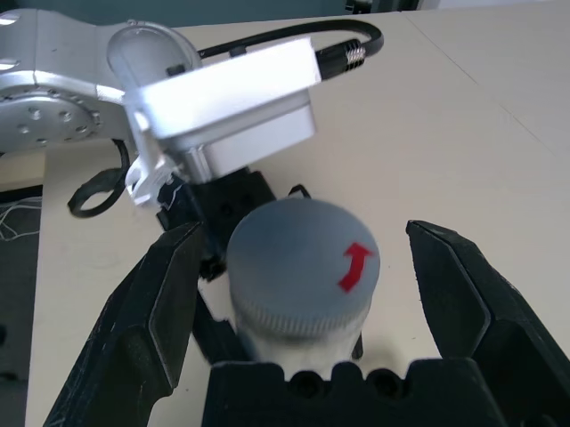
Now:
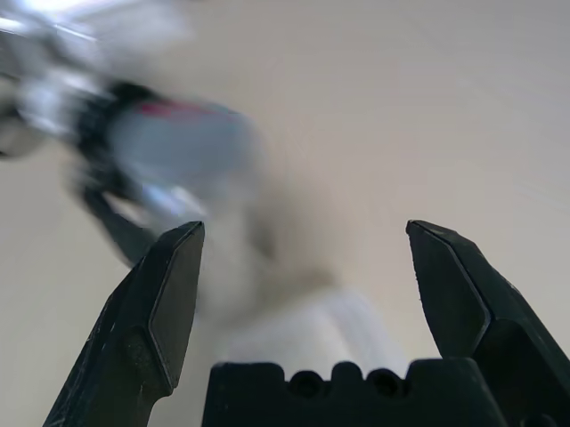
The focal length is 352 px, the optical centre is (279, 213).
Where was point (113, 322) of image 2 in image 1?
on the gripper
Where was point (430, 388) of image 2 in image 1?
on the gripper
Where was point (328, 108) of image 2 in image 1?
[384, 156]
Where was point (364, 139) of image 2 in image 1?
[421, 191]
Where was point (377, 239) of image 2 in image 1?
hidden
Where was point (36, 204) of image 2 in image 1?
[95, 238]
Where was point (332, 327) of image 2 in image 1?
hidden
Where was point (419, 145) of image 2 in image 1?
[480, 201]
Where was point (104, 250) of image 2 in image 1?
hidden
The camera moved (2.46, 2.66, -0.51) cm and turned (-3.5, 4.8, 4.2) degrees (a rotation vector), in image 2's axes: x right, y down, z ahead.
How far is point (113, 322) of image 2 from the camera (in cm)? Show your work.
Same point in image 1: it moves with the camera, so can't triangulate
Depth ~ 7.5 cm
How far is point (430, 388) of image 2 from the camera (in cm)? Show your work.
Same point in image 1: it moves with the camera, so can't triangulate
Depth ~ 6.0 cm
